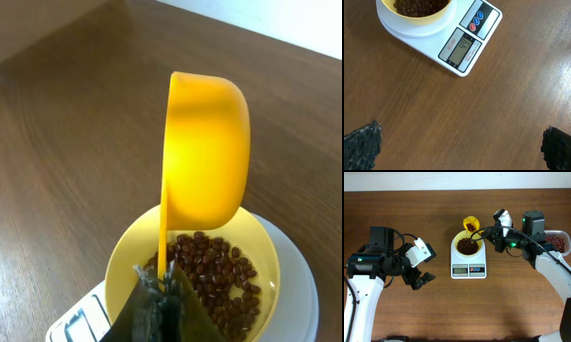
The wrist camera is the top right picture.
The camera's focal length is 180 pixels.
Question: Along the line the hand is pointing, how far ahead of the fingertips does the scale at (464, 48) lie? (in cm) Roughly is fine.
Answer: 24

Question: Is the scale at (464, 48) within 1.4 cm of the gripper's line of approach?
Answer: No

